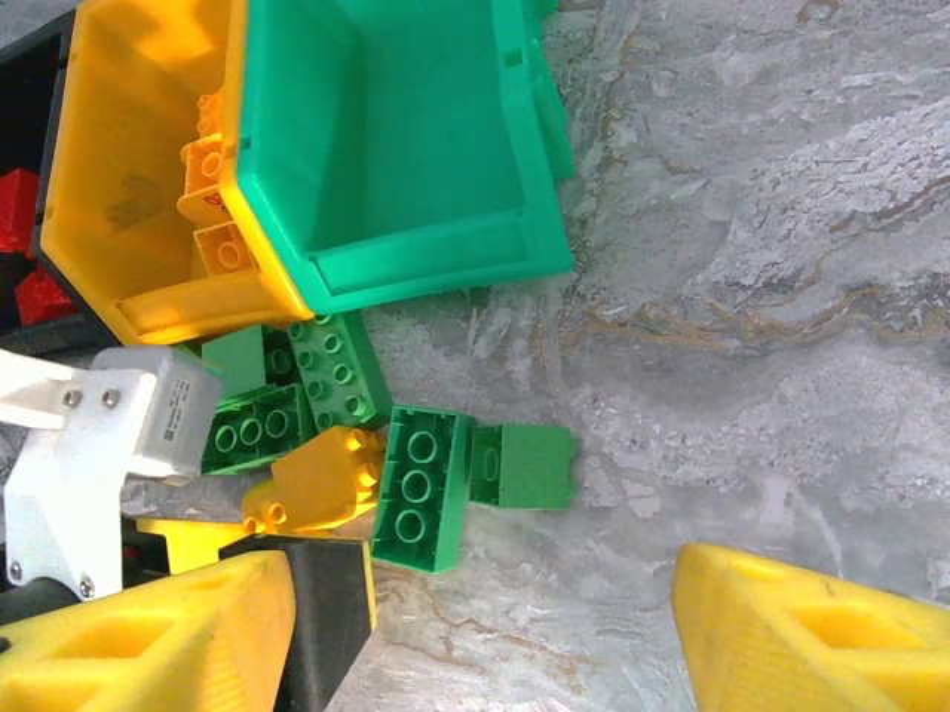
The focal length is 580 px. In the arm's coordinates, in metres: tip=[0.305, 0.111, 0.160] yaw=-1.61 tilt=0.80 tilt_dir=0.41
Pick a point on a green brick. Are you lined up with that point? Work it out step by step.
Green brick: pixel (420, 515)
Going straight down, the gripper lands at: (637, 538)
Error right in the picture ≈ -0.080 m
Error up in the picture ≈ 0.010 m
Picture right, in the arm's axes = (cos(yaw), sin(yaw)) = (cos(-1.61), sin(-1.61)) = (-0.039, -0.999)
Picture up, in the arm's axes = (-sin(yaw), cos(yaw)) = (0.999, -0.039)
Move = error right × picture right + error up × picture up = -0.080 × (-0.039, -0.999) + 0.010 × (0.999, -0.039) = (0.013, 0.080) m
Goal = tip + move = (0.305, 0.111) + (0.013, 0.080) = (0.318, 0.191) m
Length of the move = √(0.013² + 0.080²) = 0.081 m
Lined up (within 0.02 m)? 0.081 ≥ 0.02, so no
